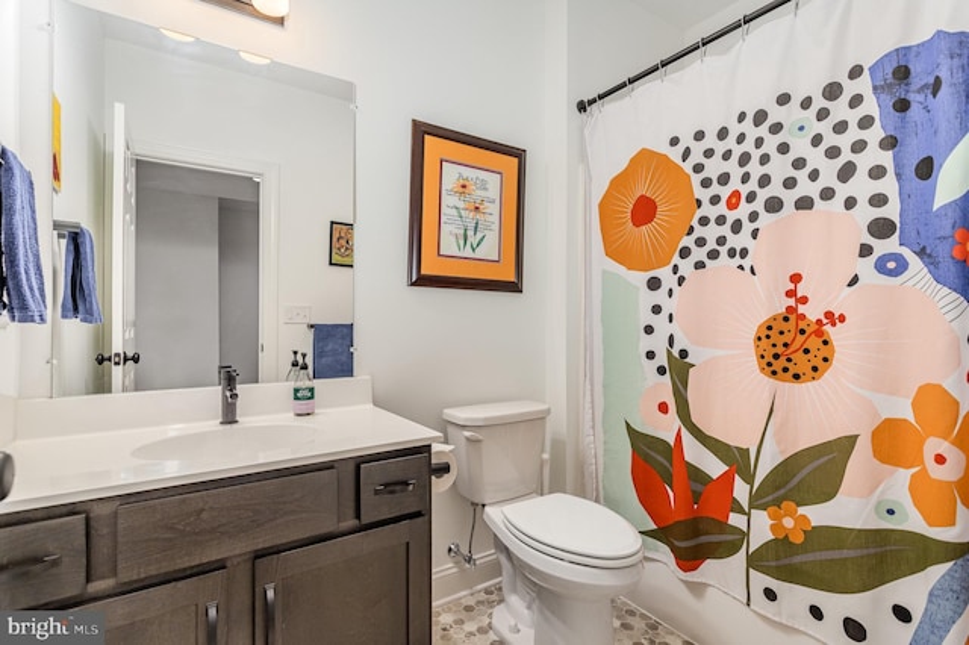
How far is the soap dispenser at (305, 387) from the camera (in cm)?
154.1
